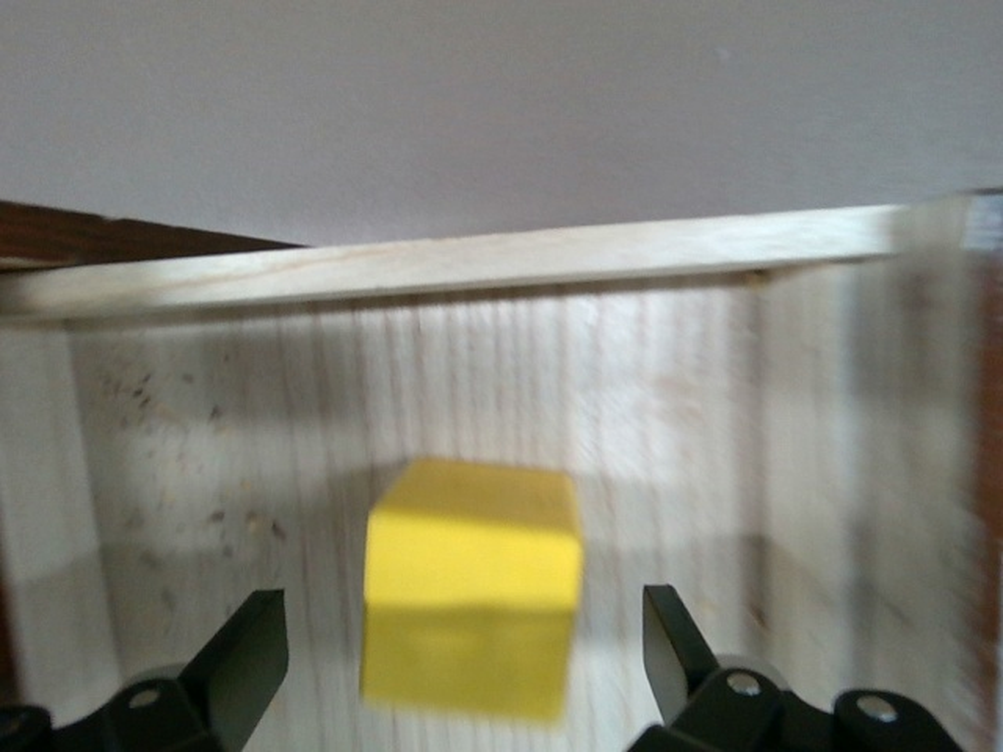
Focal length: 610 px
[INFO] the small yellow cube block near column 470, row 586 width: 2.1 inches.
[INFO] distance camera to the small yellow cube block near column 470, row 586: 5.9 inches.
